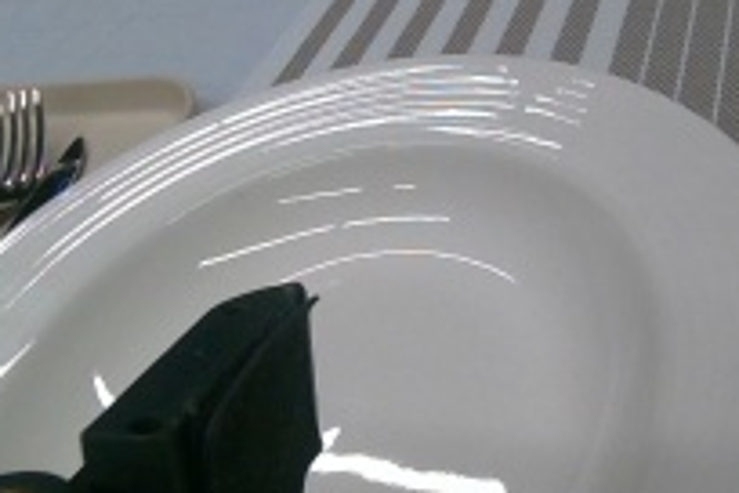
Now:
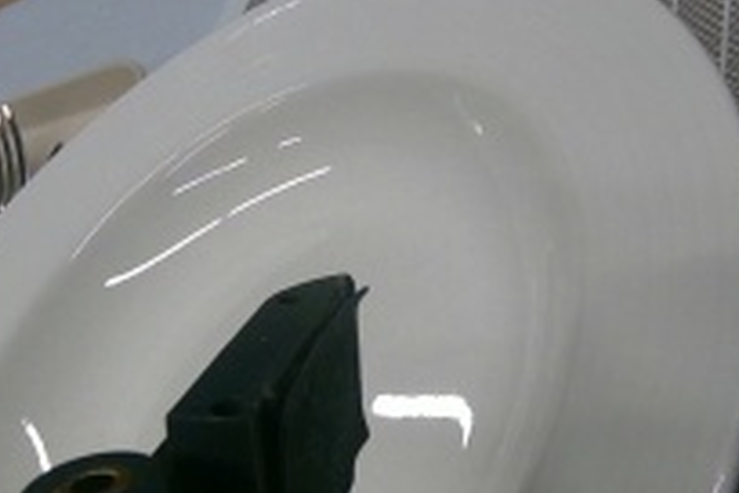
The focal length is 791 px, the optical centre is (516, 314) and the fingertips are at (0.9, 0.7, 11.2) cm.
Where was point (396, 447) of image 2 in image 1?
out of view
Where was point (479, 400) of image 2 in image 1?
[519, 483]
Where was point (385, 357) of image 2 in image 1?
[416, 423]
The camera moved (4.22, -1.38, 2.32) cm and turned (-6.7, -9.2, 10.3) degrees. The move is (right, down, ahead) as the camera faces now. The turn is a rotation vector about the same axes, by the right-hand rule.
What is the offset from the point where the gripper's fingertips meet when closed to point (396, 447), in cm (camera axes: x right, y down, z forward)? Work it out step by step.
In image 1: out of view, so can't triangulate
Depth by eye: about 14.7 cm
Right of the camera = (x - centre x) * depth / focal length = (396 - 516) * 14.7 / 791 = -2.2 cm
Down from the camera = (y - centre y) * depth / focal length = (447 - 314) * 14.7 / 791 = 2.5 cm
Offset = (right, down, depth) - fingertips = (-2.2, 2.5, 14.7) - (0.9, 0.7, 11.2) = (-3.1, 1.8, 3.5) cm
Would the fingertips close on that exact spot? no
